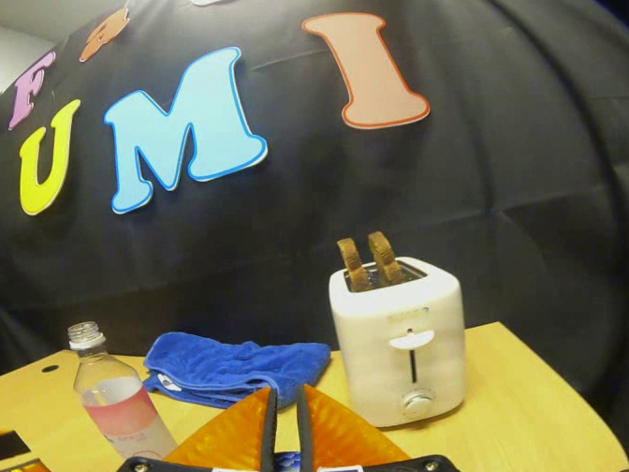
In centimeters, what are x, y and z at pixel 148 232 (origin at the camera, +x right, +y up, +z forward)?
(-29.8, 1.2, 48.3)

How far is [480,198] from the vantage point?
43.8cm

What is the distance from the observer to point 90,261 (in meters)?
0.502

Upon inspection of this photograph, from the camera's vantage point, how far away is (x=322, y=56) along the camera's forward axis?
457mm

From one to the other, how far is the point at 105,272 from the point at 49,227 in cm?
23.6

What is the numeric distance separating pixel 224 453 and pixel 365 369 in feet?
0.613

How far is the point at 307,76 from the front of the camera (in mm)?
459

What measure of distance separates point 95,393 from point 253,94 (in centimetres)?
52.2

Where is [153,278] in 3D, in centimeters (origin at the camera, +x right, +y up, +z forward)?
(-29.5, -8.5, 48.8)

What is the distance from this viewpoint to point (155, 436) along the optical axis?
0.512 ft

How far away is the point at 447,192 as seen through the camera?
1.466 feet

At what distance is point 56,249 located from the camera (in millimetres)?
509

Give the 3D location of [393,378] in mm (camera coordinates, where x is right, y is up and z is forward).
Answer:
(72, -137, 227)

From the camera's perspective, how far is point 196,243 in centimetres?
47.7

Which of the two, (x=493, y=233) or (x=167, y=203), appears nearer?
(x=493, y=233)

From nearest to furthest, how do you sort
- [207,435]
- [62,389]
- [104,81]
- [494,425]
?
[207,435]
[494,425]
[62,389]
[104,81]

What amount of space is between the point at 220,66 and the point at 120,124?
245mm

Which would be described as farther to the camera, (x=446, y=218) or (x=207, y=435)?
(x=446, y=218)

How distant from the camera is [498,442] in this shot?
0.163m

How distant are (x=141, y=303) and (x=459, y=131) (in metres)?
0.678

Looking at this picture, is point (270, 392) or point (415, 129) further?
point (415, 129)

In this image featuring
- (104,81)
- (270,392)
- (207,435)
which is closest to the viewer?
(207,435)

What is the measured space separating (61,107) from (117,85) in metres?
0.225
